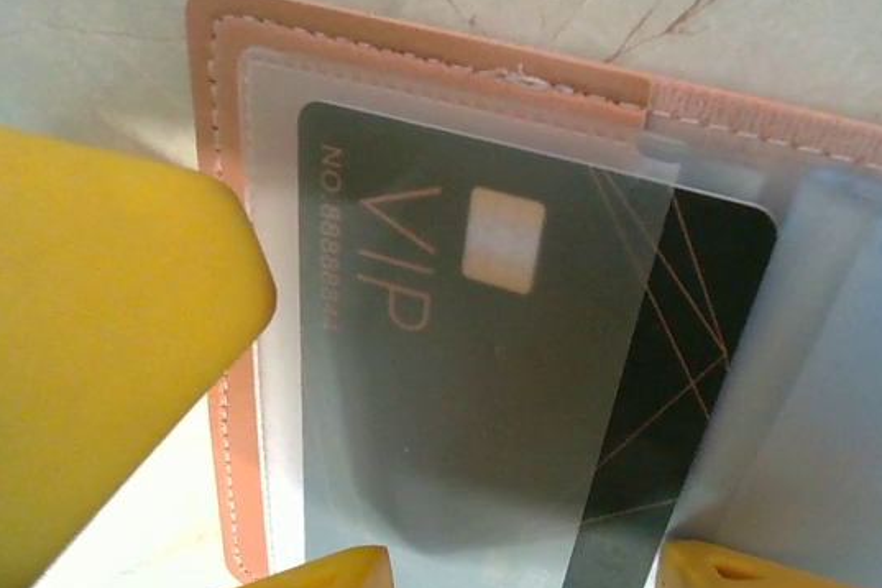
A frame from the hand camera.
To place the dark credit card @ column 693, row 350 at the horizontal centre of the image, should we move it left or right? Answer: left
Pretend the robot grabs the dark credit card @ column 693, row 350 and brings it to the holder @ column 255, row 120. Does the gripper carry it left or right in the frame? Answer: left
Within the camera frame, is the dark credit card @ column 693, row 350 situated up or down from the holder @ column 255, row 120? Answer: down
